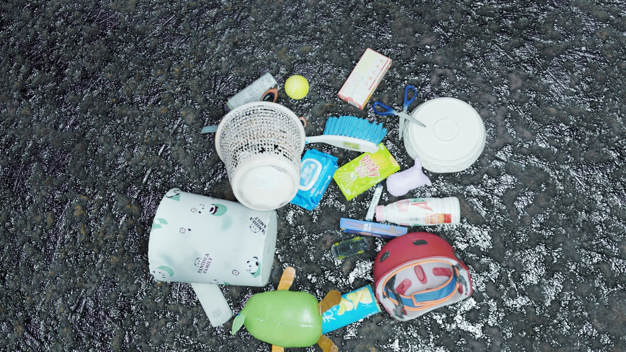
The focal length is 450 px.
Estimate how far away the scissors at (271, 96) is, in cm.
121.1
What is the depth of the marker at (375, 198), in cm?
113.9
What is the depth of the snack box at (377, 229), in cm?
108.8
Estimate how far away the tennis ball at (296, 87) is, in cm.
121.4
